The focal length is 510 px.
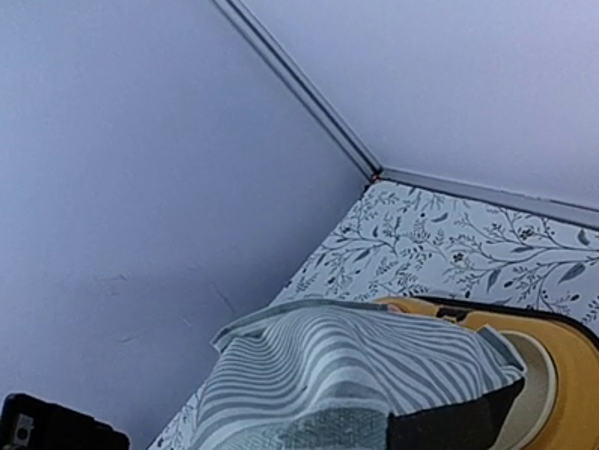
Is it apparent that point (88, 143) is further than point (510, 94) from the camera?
Yes

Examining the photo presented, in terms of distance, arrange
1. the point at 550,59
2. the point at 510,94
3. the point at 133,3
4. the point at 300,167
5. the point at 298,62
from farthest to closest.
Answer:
1. the point at 300,167
2. the point at 298,62
3. the point at 133,3
4. the point at 510,94
5. the point at 550,59

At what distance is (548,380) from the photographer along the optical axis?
36.8 cm

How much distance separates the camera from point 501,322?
449 mm

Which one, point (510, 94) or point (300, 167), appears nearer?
point (510, 94)

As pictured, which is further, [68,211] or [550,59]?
[68,211]

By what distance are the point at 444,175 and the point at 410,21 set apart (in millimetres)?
305

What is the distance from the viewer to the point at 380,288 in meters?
0.681

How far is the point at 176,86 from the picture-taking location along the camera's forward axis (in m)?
0.794

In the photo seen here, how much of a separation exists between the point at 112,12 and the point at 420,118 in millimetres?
501

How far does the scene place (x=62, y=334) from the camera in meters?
0.792

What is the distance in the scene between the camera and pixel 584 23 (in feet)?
1.113

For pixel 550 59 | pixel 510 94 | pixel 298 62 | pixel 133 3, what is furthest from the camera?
pixel 298 62

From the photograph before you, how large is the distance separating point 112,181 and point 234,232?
8.93 inches

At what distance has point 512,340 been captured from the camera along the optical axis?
420mm

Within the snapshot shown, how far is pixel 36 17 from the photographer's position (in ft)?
2.229

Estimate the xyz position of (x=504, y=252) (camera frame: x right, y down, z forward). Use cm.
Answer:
(23.8, 3.2, 56.3)

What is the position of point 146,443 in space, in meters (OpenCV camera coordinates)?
(-0.298, 0.407, 0.888)

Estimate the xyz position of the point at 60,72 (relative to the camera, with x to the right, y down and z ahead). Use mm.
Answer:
(-373, -230, 715)

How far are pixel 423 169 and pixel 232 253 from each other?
13.95 inches

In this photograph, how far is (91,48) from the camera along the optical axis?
726 mm

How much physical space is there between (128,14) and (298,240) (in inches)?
19.34

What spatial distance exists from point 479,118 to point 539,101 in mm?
111
